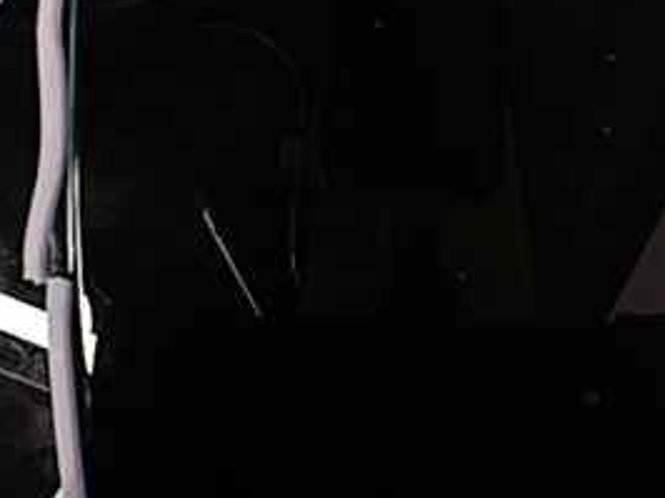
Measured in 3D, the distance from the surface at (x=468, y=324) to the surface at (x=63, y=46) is 1.9 inches.
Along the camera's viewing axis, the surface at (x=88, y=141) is 3.2 inches out.
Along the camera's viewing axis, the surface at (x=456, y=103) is 3.1 inches out.
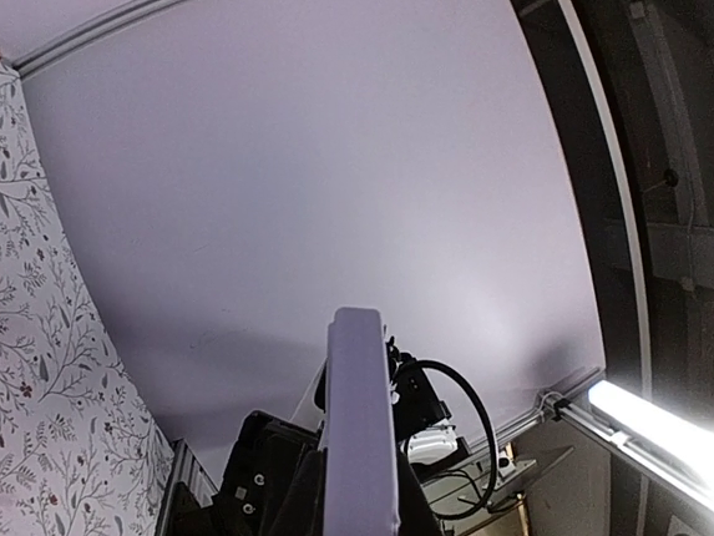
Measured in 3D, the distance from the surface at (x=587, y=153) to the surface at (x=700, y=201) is 30.8 inches.
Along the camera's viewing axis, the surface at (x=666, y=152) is 73.9 inches out.
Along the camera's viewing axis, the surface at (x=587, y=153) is 90.6 inches out.
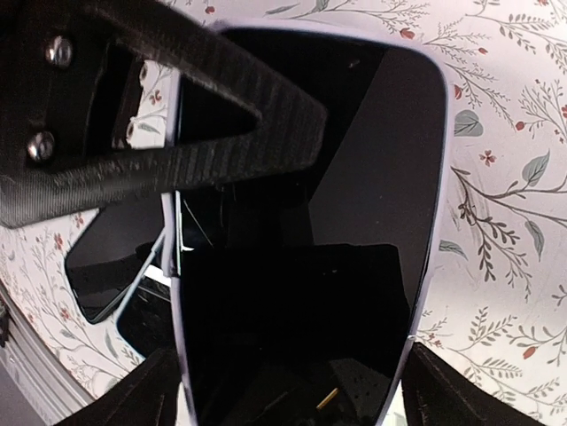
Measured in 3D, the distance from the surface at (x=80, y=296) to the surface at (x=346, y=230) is 10.2 inches.
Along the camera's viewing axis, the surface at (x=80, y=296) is 8.9 inches out.
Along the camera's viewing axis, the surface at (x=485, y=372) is 5.8 inches out.
